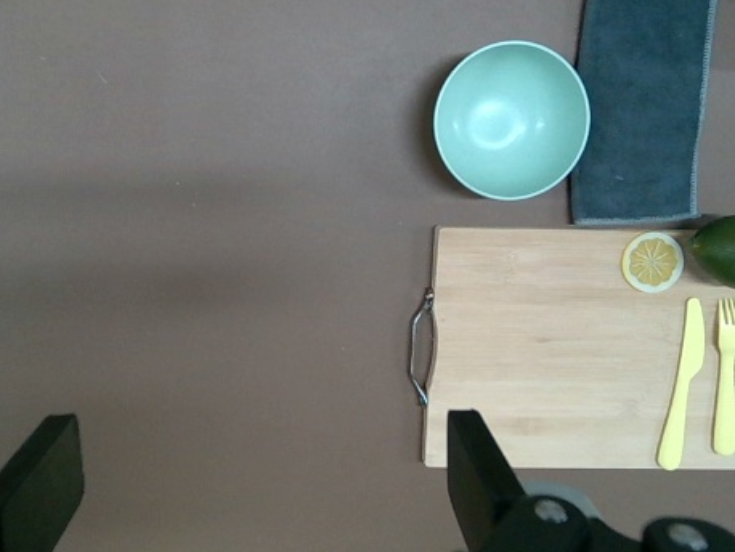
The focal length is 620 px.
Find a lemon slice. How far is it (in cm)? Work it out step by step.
Pixel: (650, 260)
Opposite edges: (631, 284), (675, 240)
Apparent size = sqrt((675 - 631)**2 + (284 - 240)**2) = 62 px
Actual size ~ 5.8 cm
Depth = focal length * actual size / apparent size = 620 * 5.8 / 62 = 58.0 cm
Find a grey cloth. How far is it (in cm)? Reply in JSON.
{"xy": [647, 24], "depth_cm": 56.2}
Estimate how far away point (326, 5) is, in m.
0.55
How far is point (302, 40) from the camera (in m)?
0.56
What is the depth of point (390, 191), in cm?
57.7
